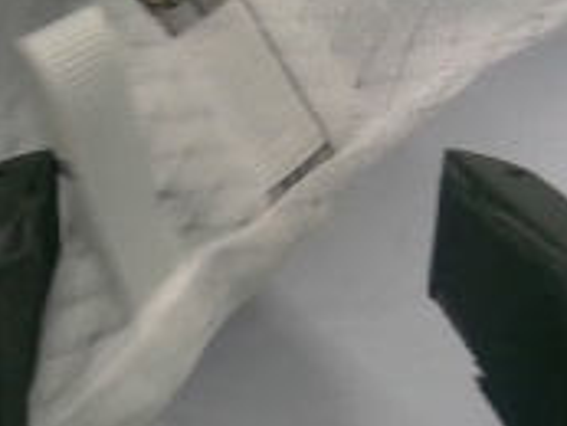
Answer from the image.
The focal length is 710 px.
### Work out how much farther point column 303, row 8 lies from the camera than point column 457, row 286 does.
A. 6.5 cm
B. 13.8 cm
A

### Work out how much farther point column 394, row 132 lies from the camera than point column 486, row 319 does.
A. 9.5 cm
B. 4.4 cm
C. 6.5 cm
C

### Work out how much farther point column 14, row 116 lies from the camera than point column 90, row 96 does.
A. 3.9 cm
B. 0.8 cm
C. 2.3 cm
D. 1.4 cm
A

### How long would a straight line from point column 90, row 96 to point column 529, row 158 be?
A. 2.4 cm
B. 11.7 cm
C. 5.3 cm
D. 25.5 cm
B

